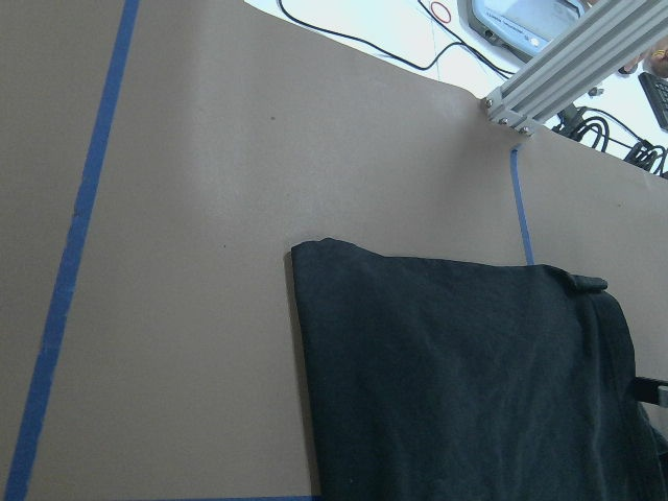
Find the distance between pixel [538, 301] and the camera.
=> 45.3cm
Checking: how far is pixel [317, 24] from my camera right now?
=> 63.3cm
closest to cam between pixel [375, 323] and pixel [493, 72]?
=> Pixel [375, 323]
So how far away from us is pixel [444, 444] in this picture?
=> 34.6cm
